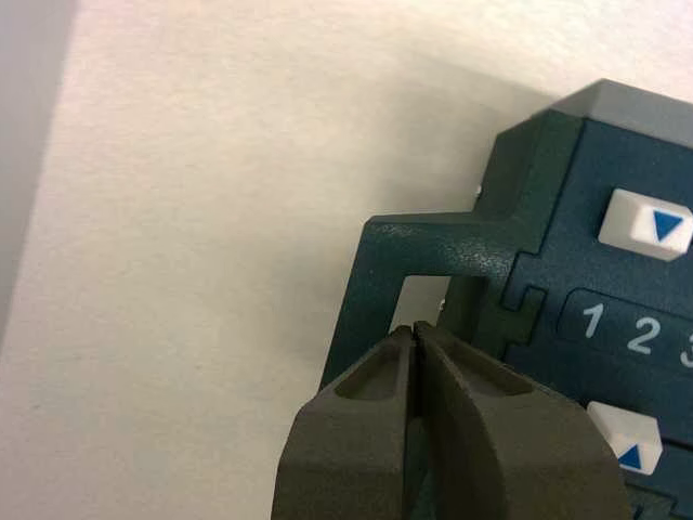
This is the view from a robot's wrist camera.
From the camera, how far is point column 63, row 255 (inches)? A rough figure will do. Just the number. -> 9
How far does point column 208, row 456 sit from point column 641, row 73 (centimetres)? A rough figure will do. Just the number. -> 28
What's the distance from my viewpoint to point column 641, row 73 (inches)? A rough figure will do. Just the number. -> 8
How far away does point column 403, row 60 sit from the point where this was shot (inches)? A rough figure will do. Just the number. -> 8
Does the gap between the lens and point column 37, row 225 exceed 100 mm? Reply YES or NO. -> YES.
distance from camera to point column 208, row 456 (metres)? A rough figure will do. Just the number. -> 0.25
